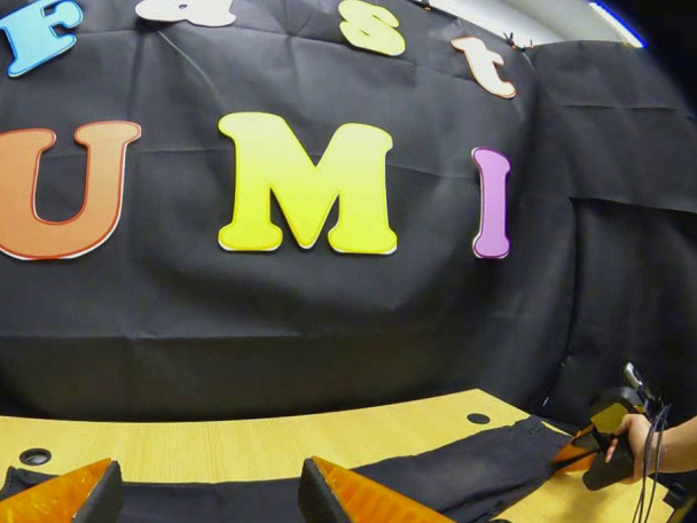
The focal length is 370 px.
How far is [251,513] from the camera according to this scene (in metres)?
0.311

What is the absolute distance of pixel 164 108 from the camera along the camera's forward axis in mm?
539

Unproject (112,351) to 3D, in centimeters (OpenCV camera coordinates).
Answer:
(-36.5, 15.5, 47.1)

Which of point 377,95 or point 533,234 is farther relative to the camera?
point 533,234

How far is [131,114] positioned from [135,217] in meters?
0.223

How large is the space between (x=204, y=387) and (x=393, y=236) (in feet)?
1.517

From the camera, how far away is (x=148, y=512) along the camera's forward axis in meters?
0.267

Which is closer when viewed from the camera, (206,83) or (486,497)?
(486,497)

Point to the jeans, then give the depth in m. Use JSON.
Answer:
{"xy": [235, 522], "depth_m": 0.289}

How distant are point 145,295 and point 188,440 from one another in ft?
0.903

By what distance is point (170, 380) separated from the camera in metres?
0.515

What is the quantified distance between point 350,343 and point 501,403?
44.1cm

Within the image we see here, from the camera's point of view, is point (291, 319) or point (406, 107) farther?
point (406, 107)

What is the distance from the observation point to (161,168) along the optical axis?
0.528 meters

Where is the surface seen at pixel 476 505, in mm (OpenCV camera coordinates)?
(206, 336, 368)

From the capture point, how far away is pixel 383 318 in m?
0.687

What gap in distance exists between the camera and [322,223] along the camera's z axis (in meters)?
0.636

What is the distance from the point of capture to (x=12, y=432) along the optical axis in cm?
33.2
